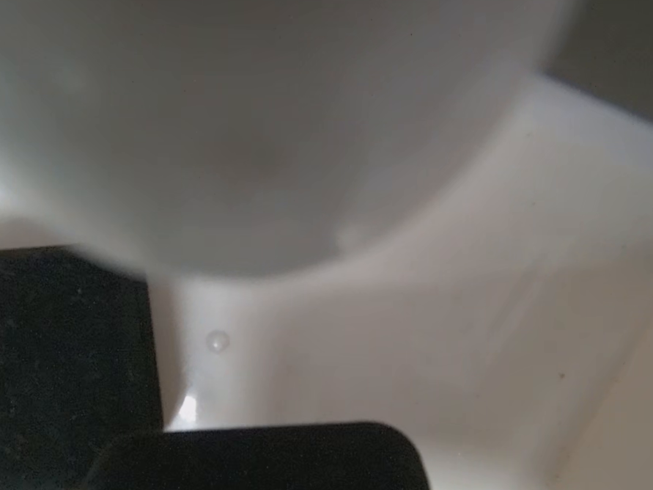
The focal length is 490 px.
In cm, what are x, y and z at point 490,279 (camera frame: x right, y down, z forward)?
(3.8, 0.9, 12.7)

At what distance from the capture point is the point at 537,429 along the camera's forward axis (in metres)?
0.132

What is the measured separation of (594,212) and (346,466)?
0.091 metres

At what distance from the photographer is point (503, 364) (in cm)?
13.0

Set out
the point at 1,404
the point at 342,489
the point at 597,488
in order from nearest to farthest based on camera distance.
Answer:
the point at 342,489 < the point at 1,404 < the point at 597,488

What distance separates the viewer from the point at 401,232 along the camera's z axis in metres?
0.125

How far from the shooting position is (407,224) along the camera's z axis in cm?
12.6

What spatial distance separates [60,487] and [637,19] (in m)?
0.166

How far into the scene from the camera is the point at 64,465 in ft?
0.339

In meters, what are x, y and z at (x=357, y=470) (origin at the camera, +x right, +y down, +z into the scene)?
(0.004, 0.032, 0.072)

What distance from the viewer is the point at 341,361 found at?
12.6 centimetres

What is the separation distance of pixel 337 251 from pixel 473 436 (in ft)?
0.187

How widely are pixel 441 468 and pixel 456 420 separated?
13mm

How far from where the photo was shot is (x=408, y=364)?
127 mm

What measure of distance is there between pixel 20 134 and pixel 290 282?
0.073 m

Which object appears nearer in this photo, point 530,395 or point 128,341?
point 128,341

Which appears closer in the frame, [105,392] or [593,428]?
[105,392]

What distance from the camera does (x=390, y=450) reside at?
0.075 meters

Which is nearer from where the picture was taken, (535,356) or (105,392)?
(105,392)

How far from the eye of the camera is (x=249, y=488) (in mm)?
68

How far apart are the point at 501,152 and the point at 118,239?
0.307 feet

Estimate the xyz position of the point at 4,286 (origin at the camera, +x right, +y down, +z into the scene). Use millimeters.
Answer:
(-72, 8, 100)

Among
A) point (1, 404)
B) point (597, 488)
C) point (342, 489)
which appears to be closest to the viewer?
point (342, 489)
